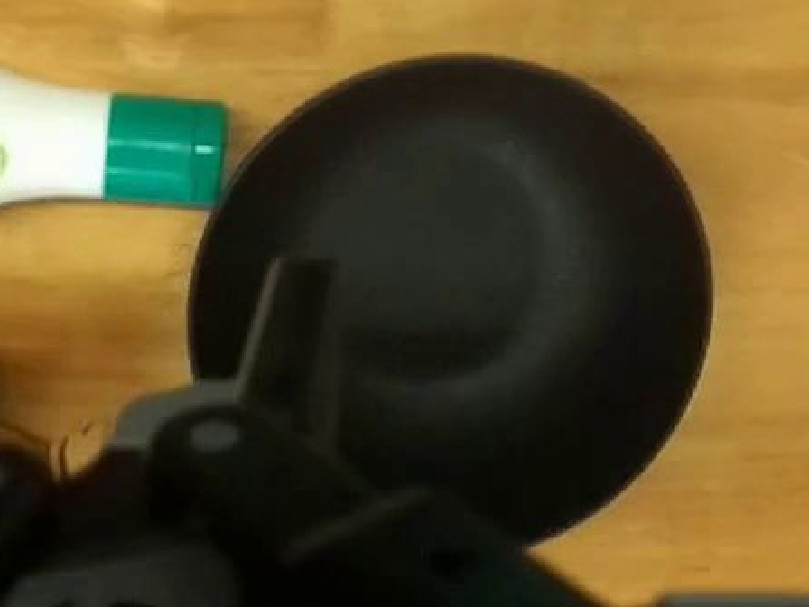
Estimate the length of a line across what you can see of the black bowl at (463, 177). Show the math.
Physical size ≈ 16.6 cm
Opposite edges: (254, 150), (686, 404)
Size in pixels = sqrt((686 - 254)^2 + (404 - 150)^2) = 501 px
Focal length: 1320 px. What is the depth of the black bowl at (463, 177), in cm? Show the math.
Depth = focal length * physical size / size in pixels = 1320 * 16.6 / 501 = 43.7 cm
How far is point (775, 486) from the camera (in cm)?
52.5
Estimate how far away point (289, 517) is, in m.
0.103
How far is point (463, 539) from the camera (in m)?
0.094
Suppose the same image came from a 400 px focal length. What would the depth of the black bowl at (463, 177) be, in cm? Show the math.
Depth = focal length * physical size / size in pixels = 400 * 16.6 / 501 = 13.3 cm
